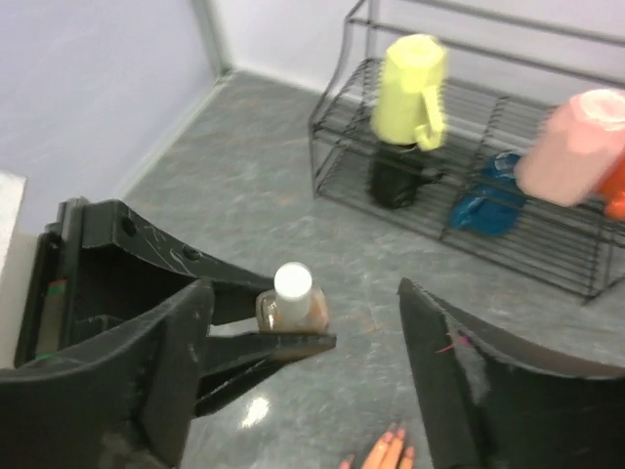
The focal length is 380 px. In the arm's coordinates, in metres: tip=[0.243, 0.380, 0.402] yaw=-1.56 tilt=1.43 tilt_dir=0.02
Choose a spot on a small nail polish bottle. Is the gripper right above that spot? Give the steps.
Small nail polish bottle: at (294, 307)
Where the gripper would land: (308, 299)
Error right in the image ≈ -0.006 m
Error up in the image ≈ -0.002 m
Image right, in the arm's axes = (cos(yaw), sin(yaw)) = (cos(-1.56), sin(-1.56)) = (0.011, -1.000)
Image up, in the arm's axes = (-sin(yaw), cos(yaw)) = (1.000, 0.011)
Move = error right × image right + error up × image up = -0.006 × (0.011, -1.000) + (-0.002) × (1.000, 0.011) = (-0.002, 0.006) m
New position = tip + move = (0.243, 0.380) + (-0.002, 0.006) = (0.241, 0.386) m
Distance to move = √((-0.002)² + 0.006²) = 0.006 m
Lined up (within 0.02 m)? 0.006 < 0.02, so yes
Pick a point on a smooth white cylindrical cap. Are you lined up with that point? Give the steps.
Smooth white cylindrical cap: at (294, 278)
Where the gripper would land: (308, 299)
Error right in the image ≈ -0.005 m
Error up in the image ≈ 0.005 m
Image right, in the arm's axes = (cos(yaw), sin(yaw)) = (cos(-1.56), sin(-1.56)) = (0.011, -1.000)
Image up, in the arm's axes = (-sin(yaw), cos(yaw)) = (1.000, 0.011)
Move = error right × image right + error up × image up = -0.005 × (0.011, -1.000) + 0.005 × (1.000, 0.011) = (0.005, 0.005) m
New position = tip + move = (0.243, 0.380) + (0.005, 0.005) = (0.248, 0.385) m
Distance to move = √(0.005² + 0.005²) = 0.007 m
Lined up (within 0.02 m)? 0.007 < 0.02, so yes
